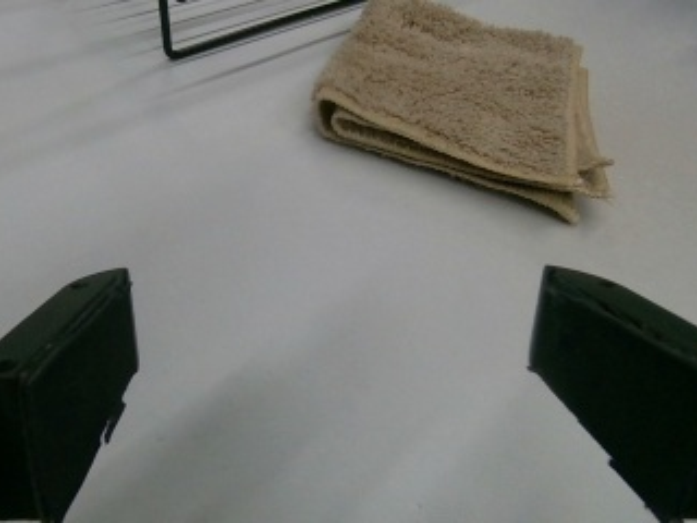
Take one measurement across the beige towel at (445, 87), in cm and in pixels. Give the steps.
Real span ≈ 12.9 cm
Opposite edges: (338, 50), (593, 138)
Span in the image = √((593 − 338)² + (138 − 50)²) = 270 px
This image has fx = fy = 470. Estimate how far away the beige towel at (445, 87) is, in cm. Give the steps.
Distance from the camera = focal length × real span ÷ span in the image = 470 × 12.9 ÷ 270 = 22.5 cm
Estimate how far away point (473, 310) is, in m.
0.17
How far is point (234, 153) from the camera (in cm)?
20.7
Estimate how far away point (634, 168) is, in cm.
23.5
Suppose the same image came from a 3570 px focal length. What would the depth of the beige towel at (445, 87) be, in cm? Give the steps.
Distance from the camera = focal length × real span ÷ span in the image = 3570 × 12.9 ÷ 270 = 170.6 cm
